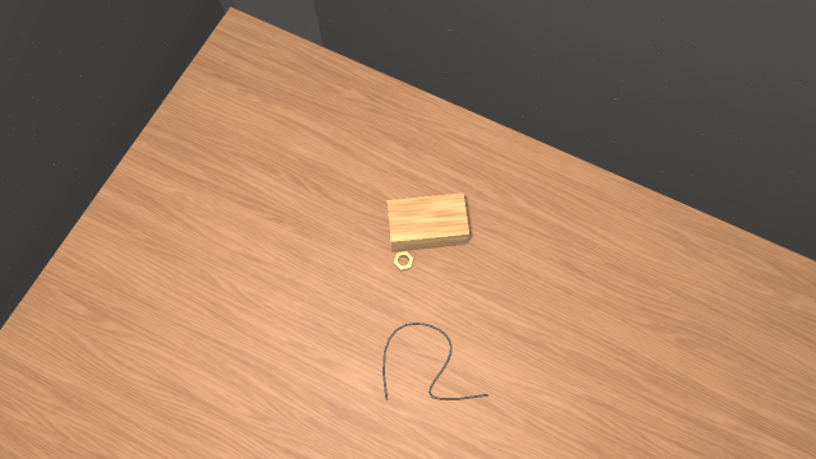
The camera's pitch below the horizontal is 72°.
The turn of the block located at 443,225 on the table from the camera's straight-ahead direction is 84°.
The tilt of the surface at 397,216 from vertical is 90°.
